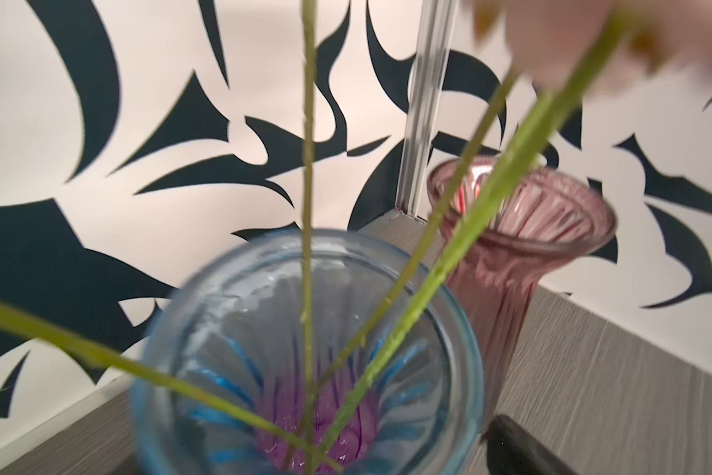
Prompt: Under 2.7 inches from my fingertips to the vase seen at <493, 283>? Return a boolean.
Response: False

